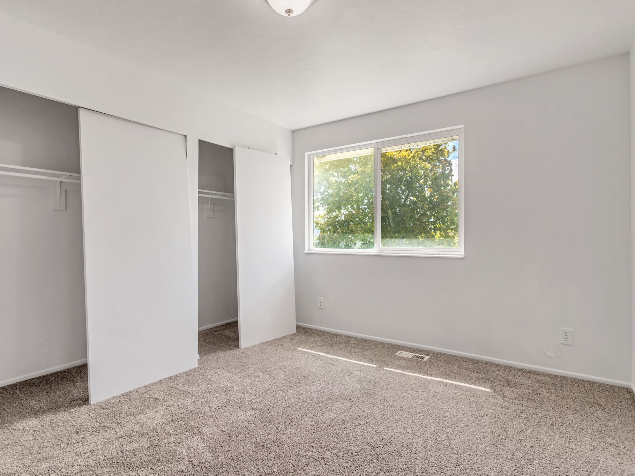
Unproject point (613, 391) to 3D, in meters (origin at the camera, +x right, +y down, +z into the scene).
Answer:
(2.10, 1.09, 2.56)

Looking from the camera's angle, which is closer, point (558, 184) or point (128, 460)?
point (128, 460)

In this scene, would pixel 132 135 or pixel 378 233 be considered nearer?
pixel 132 135

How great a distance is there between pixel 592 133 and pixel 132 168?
3.51m

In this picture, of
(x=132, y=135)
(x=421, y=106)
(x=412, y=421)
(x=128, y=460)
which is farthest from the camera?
(x=421, y=106)

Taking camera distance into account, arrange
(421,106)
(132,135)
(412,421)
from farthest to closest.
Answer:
(421,106) → (132,135) → (412,421)

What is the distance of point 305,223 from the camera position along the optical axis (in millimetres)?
4377

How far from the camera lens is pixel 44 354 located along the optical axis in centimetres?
291

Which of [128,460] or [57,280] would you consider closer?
[128,460]

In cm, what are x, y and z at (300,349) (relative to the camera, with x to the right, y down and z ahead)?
(-17, 112, 355)

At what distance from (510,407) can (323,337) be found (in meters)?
2.02

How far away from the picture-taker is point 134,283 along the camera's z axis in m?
2.71

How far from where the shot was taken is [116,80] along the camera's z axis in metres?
2.67

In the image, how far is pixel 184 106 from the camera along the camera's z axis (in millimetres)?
3183

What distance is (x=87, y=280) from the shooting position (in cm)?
243

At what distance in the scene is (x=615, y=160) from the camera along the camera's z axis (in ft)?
8.66

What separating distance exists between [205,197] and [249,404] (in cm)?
270

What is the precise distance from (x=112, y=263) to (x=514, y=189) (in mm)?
3247

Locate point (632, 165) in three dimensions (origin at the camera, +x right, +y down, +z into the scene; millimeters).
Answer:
(2219, -508, 2541)

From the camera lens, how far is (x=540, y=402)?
2403 mm

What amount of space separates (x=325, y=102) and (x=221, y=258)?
2.32m

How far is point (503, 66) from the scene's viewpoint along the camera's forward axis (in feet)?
9.16

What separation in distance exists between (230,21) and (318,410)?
8.28 ft
